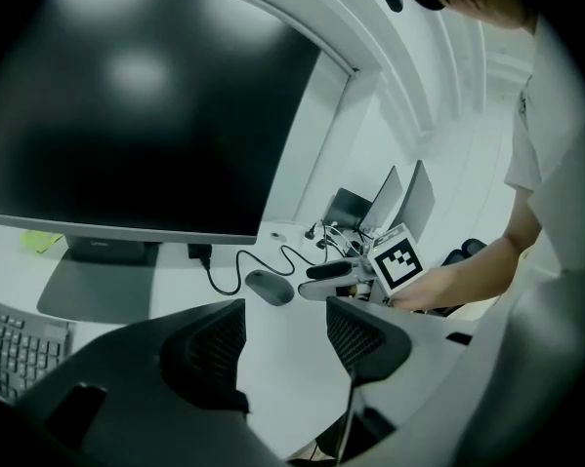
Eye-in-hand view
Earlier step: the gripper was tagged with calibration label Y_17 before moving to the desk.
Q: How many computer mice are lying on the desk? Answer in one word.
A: One
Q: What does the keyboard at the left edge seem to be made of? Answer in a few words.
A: Dark plastic
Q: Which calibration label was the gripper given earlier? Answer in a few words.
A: Label Y_17
Q: Farther one, the spot at (385, 158) or the mouse at (268, 287)?
A: The spot at (385, 158).
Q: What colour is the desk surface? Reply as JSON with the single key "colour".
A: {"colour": "white"}
